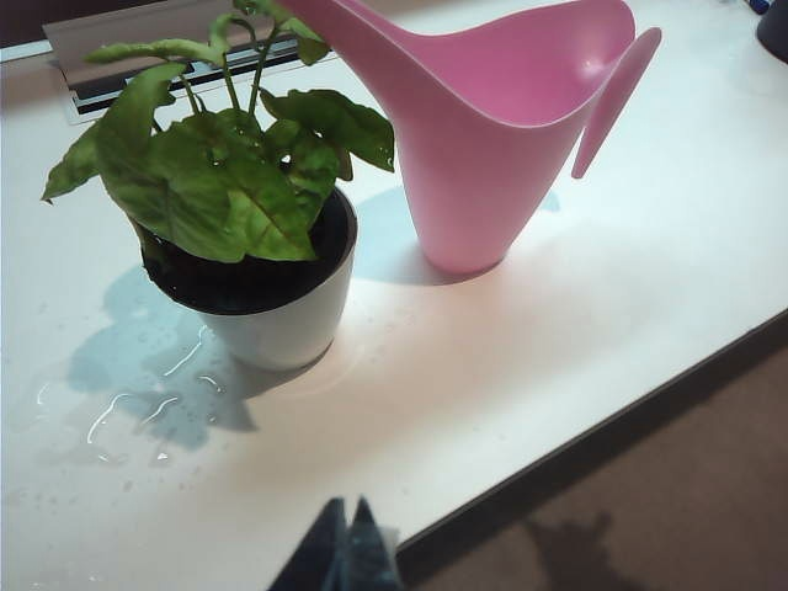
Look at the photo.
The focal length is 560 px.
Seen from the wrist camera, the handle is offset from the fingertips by 0.166 m right.
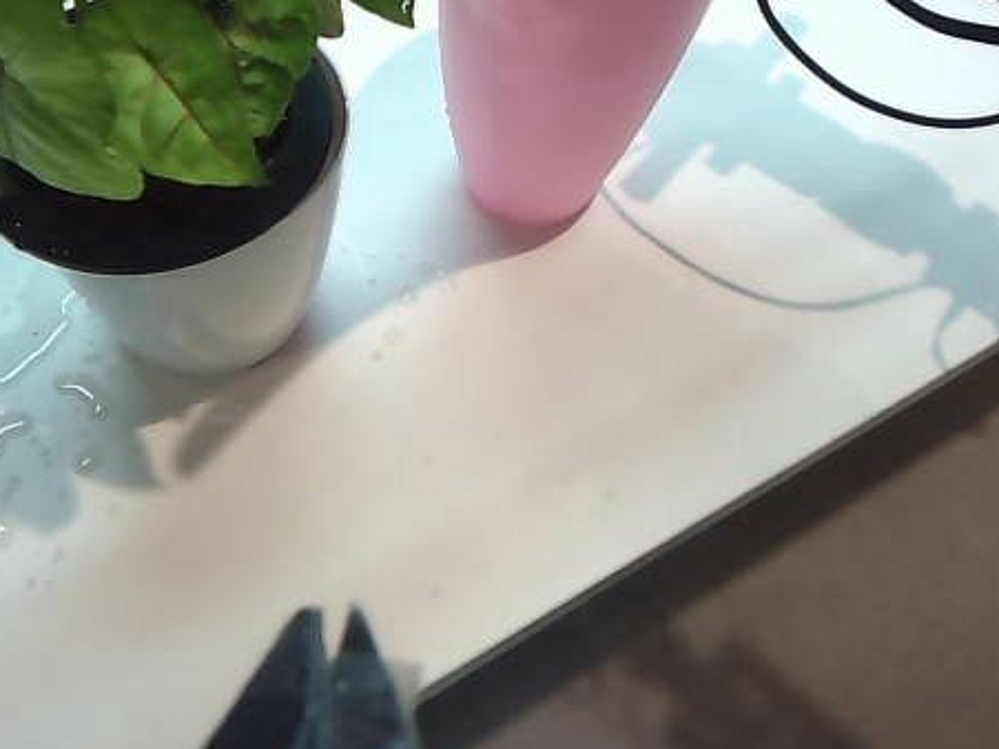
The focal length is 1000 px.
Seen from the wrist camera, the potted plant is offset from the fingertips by 0.068 m left.
